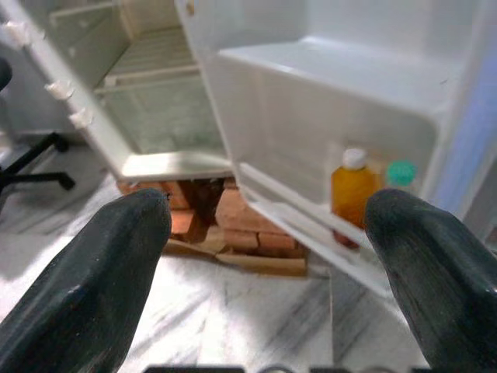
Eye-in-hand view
**Please work out how wide the white cap is. (in cm) Just the number.**
3.2

